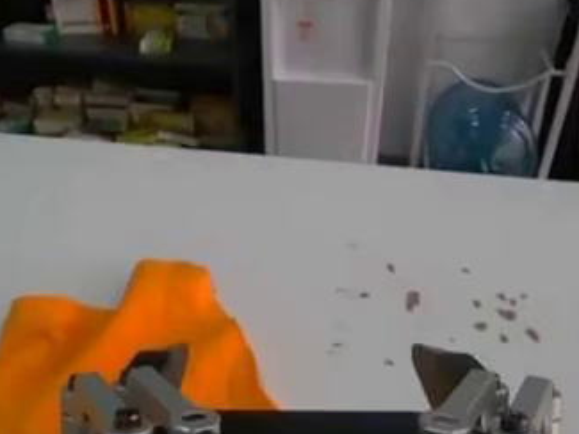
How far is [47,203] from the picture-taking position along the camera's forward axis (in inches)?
17.41

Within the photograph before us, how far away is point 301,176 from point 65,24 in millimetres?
1506

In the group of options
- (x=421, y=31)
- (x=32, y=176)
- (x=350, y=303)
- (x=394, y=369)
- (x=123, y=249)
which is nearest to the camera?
(x=394, y=369)

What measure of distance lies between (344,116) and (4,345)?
1254 mm

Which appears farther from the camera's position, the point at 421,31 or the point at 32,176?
the point at 421,31

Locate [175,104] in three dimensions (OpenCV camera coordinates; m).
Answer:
(-0.369, -0.364, 1.873)

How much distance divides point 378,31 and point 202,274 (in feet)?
3.69

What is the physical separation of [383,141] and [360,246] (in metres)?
1.55

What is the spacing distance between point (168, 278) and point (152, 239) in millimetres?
53

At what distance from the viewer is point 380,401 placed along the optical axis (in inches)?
11.91

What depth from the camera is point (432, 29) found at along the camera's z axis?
5.479 feet

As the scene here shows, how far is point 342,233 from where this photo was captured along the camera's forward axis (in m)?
0.41

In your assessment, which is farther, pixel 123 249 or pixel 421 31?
pixel 421 31

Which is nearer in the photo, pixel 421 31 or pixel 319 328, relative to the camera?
pixel 319 328

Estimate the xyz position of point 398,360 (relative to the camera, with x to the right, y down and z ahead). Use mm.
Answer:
(60, 79, 322)

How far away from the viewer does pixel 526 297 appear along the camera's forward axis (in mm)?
360

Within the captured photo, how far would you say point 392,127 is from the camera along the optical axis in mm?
1874

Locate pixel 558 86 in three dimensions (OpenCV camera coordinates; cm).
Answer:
(71.0, -34.6, 155.5)

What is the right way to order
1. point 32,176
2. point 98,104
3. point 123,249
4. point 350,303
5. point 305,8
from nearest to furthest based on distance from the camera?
point 350,303
point 123,249
point 32,176
point 305,8
point 98,104

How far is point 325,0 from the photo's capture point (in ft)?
4.41

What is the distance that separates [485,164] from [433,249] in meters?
1.23

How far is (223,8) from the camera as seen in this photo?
1639 millimetres

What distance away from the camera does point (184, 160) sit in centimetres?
49.1
